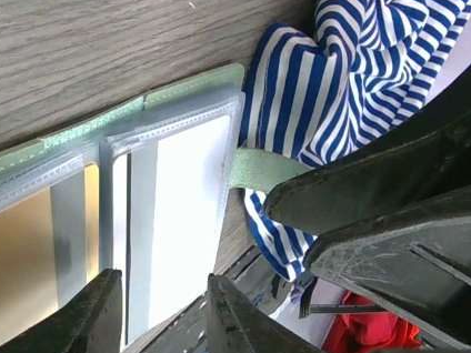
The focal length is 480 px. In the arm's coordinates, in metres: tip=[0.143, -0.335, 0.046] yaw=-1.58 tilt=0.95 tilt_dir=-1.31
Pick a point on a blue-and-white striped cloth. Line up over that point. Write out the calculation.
Blue-and-white striped cloth: at (338, 84)
Going straight down, the gripper lands at: (115, 255)
Offset right in the image ≈ 0.113 m
Offset up in the image ≈ 0.029 m
Image right, in the arm's axes = (cos(yaw), sin(yaw)) = (cos(-1.58), sin(-1.58)) = (-0.009, -1.000)
Image up, in the arm's axes = (-sin(yaw), cos(yaw)) = (1.000, -0.009)
Move = offset right × image right + offset up × image up = 0.113 × (-0.009, -1.000) + 0.029 × (1.000, -0.009) = (0.028, -0.113) m
Target = tip + move = (0.143, -0.335) + (0.028, -0.113) = (0.171, -0.448) m
Length of the move = √(0.028² + (-0.113)²) = 0.116 m
Lined up before moving (within 0.02 m)? 0.116 ≥ 0.02, so no
